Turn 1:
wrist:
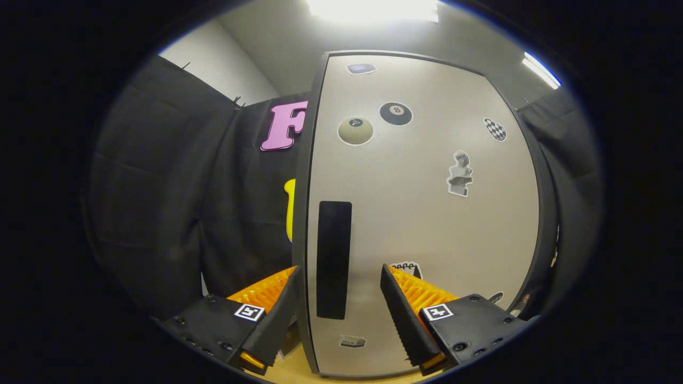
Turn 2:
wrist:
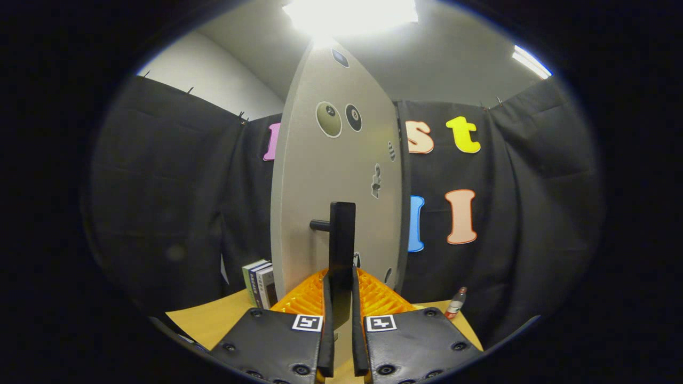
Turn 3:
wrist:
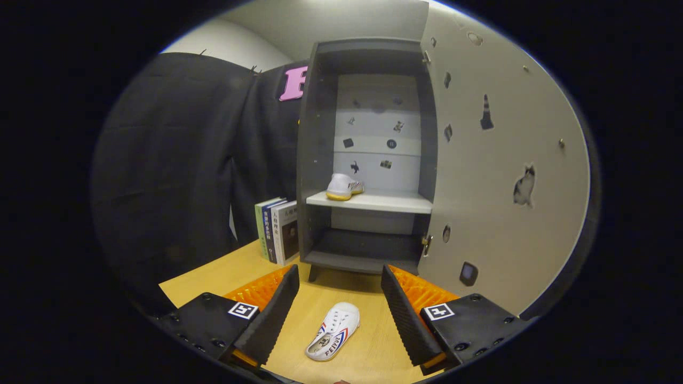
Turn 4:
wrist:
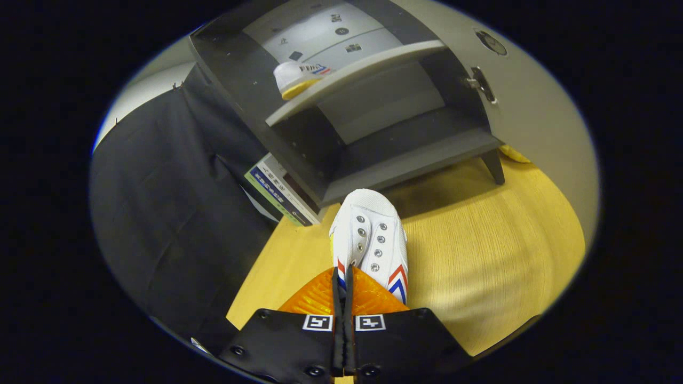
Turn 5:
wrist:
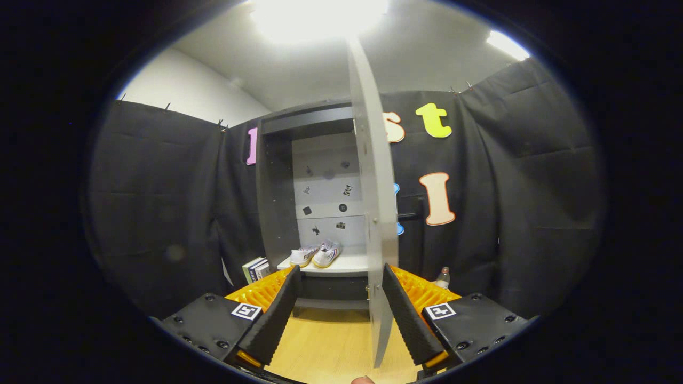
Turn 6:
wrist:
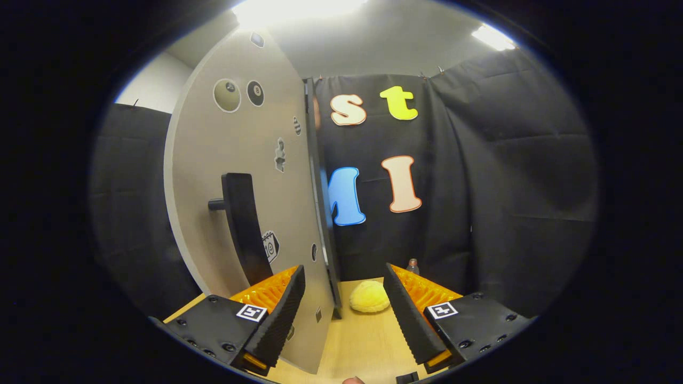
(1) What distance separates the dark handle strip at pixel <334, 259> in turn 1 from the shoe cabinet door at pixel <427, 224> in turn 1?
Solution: 0.104 metres.
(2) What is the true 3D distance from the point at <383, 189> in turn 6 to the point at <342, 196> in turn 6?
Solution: 0.209 metres.
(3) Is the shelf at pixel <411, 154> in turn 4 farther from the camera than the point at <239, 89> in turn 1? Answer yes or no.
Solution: No.
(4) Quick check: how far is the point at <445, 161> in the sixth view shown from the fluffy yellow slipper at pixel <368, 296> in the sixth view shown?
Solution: 0.768 metres.
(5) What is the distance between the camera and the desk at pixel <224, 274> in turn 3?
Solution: 0.447 metres.
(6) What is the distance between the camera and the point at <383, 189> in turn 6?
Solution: 0.853 metres.
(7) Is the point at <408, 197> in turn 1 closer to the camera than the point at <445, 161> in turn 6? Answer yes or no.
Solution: Yes.
